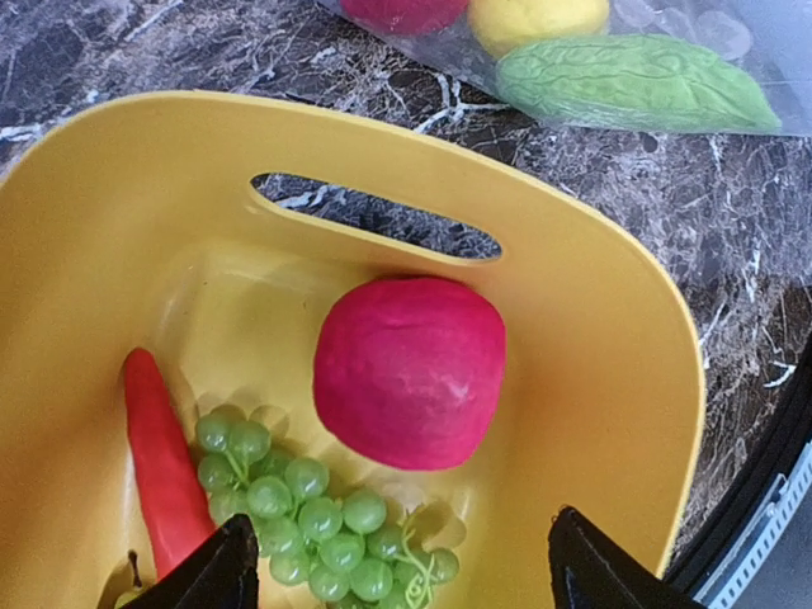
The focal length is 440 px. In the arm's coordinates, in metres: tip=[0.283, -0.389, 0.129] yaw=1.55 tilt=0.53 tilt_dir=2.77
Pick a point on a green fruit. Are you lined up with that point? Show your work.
Green fruit: at (636, 81)
Where the gripper would land: (373, 470)
Offset right in the image ≈ 0.097 m
Offset up in the image ≈ 0.141 m
Image right, in the arm's axes = (cos(yaw), sin(yaw)) = (cos(1.55), sin(1.55)) = (0.021, 1.000)
Image up, in the arm's axes = (-sin(yaw), cos(yaw)) = (-1.000, 0.021)
Move = offset right * image right + offset up * image up = 0.097 * (0.021, 1.000) + 0.141 * (-1.000, 0.021) = (-0.139, 0.100) m
Target = tip + move = (0.283, -0.389) + (-0.139, 0.100) = (0.144, -0.289) m
Distance to move = sqrt((-0.139)^2 + 0.100^2) = 0.171 m
Lined up (within 0.02 m)? 0.171 >= 0.02, so no
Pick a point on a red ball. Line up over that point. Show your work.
Red ball: at (410, 352)
Where the gripper would land: (373, 470)
Offset right in the image ≈ 0.010 m
Offset up in the image ≈ 0.042 m
Image right, in the arm's axes = (cos(yaw), sin(yaw)) = (cos(1.55), sin(1.55)) = (0.021, 1.000)
Image up, in the arm's axes = (-sin(yaw), cos(yaw)) = (-1.000, 0.021)
Move = offset right * image right + offset up * image up = 0.010 * (0.021, 1.000) + 0.042 * (-1.000, 0.021) = (-0.042, 0.011) m
Target = tip + move = (0.283, -0.389) + (-0.042, 0.011) = (0.241, -0.378) m
Distance to move = sqrt((-0.042)^2 + 0.011^2) = 0.043 m
Lined up to begin with (within 0.02 m)? 0.043 >= 0.02, so no
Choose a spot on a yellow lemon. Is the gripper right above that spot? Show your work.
Yellow lemon: at (503, 24)
Where the gripper would land: (373, 470)
Offset right in the image ≈ 0.066 m
Offset up in the image ≈ 0.197 m
Image right, in the arm's axes = (cos(yaw), sin(yaw)) = (cos(1.55), sin(1.55)) = (0.021, 1.000)
Image up, in the arm's axes = (-sin(yaw), cos(yaw)) = (-1.000, 0.021)
Move = offset right * image right + offset up * image up = 0.066 * (0.021, 1.000) + 0.197 * (-1.000, 0.021) = (-0.196, 0.070) m
Target = tip + move = (0.283, -0.389) + (-0.196, 0.070) = (0.087, -0.319) m
Distance to move = sqrt((-0.196)^2 + 0.070^2) = 0.208 m
Lined up (within 0.02 m)? 0.208 >= 0.02, so no
